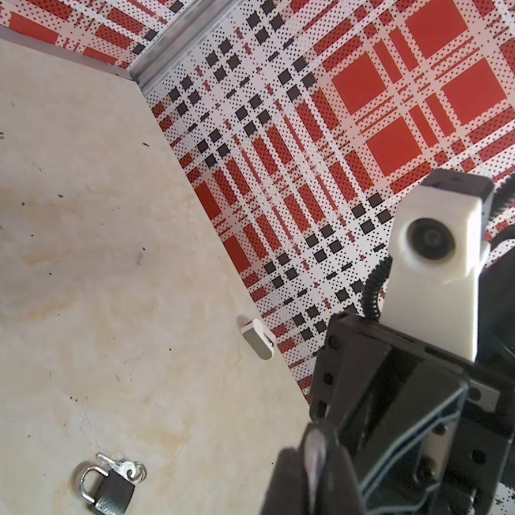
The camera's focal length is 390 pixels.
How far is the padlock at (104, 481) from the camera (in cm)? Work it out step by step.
Real size ≈ 4.9 cm
Opposite edges: (82, 469), (131, 496)
Apparent size = √((131 - 82)² + (496 - 469)²) = 56 px
Distance from the camera = focal length × real size / apparent size = 390 × 4.9 / 56 = 34.1 cm
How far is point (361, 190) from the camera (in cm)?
67.5
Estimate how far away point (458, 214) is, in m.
0.15
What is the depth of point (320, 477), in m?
0.08
